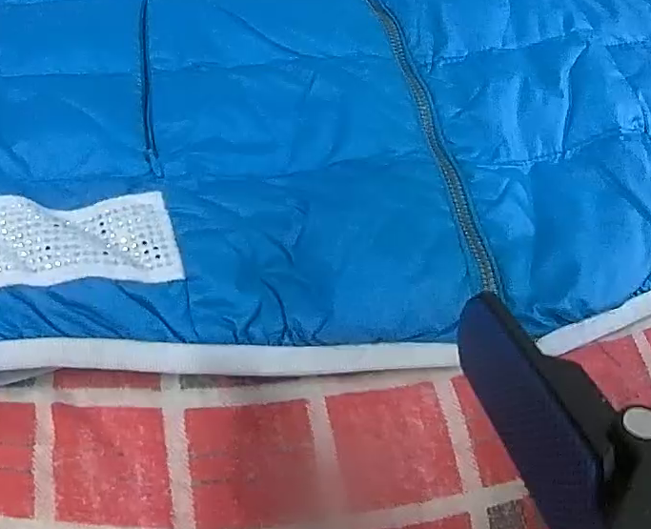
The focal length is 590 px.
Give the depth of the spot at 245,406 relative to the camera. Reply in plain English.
Looking through the camera, the spot at 245,406 is about 196 mm away.
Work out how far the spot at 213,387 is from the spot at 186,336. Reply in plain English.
The segment joining the spot at 213,387 and the spot at 186,336 has a length of 21 mm.
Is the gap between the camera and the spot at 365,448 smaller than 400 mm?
yes
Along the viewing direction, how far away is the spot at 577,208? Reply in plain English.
The spot at 577,208 is at a depth of 239 mm.
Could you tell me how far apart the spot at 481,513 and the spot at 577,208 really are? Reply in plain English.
The estimated distance from the spot at 577,208 to the spot at 481,513 is 131 mm.
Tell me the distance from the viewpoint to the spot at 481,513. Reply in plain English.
The spot at 481,513 is at a depth of 186 mm.
